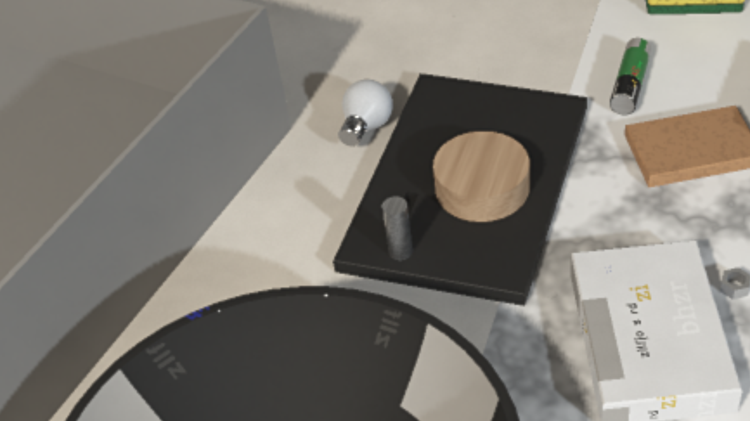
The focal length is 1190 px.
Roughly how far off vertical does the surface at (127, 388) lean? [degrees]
31°
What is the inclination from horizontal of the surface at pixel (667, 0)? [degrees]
88°
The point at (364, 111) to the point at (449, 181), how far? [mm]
74 mm
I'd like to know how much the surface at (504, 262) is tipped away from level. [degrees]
0°
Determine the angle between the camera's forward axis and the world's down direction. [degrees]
45°
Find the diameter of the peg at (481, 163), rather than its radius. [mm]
47 mm
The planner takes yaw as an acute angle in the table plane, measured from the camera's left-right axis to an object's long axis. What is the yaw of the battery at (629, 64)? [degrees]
72°
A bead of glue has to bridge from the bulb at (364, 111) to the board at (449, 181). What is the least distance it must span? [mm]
5 mm
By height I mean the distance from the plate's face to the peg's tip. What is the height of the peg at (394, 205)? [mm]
31 mm
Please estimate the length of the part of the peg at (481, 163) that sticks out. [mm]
16 mm
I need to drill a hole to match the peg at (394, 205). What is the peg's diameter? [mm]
11 mm
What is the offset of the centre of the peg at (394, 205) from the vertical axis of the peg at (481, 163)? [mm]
57 mm
